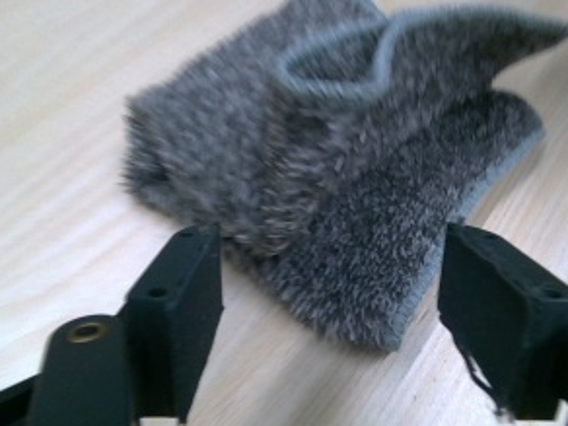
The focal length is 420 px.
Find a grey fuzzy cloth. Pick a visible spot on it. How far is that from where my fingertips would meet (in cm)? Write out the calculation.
Where the fingertips would meet: pixel (331, 261), depth ≈ 11.4 cm
Grey fuzzy cloth: pixel (327, 139), depth ≈ 12.6 cm
Forward = object depth - fingertip depth = 12.6 - 11.4 = 1.2 cm
Right of the fingertips ≈ 0.0 cm
Down from the fingertips ≈ -3.6 cm
Total distance = sqrt(forward^2 + right^2 + down^2) = sqrt(1.2^2 + 0.0^2 + (-3.6)^2) = 3.8 cm
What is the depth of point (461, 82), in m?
0.174
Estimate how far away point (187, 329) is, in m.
0.075
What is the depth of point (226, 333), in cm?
14.8
